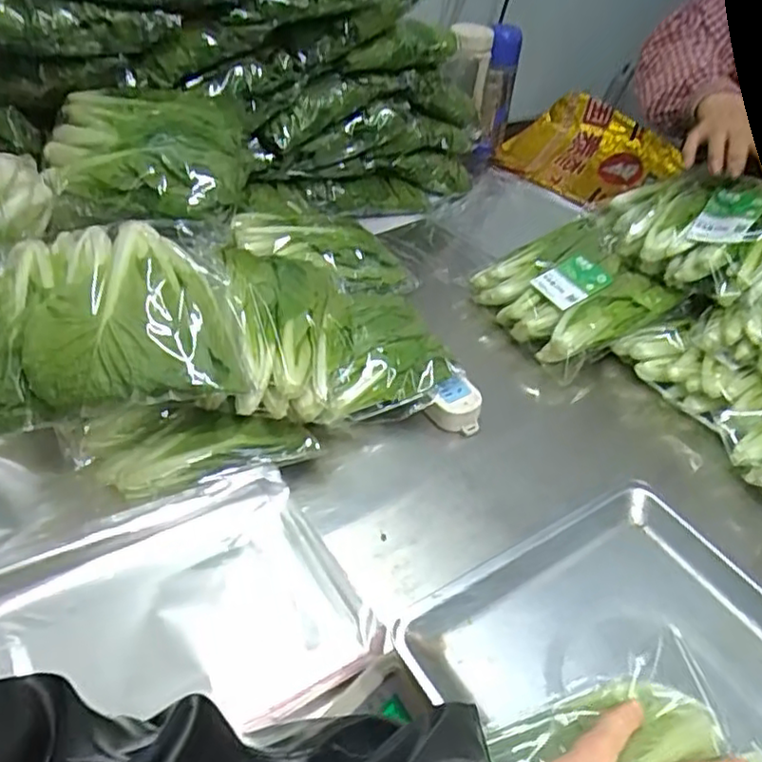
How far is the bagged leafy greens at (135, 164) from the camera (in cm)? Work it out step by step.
Edge pixels: (43, 160), (251, 152)
Actual span ≈ 21.5 cm
Span in pixels = √((251 − 43)² + (160 − 152)²) = 208 px
Focal length ≈ 670 px
Distance = focal length × actual span ÷ span in pixels = 670 × 21.5 ÷ 208 = 69.3 cm
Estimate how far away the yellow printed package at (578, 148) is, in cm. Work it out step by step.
Edge pixels: (495, 155), (683, 167)
Actual span ≈ 32.2 cm
Span in pixels = √((683 − 495)² + (167 − 155)²) = 188 px
Distance = focal length × actual span ÷ span in pixels = 670 × 32.2 ÷ 188 = 114.8 cm
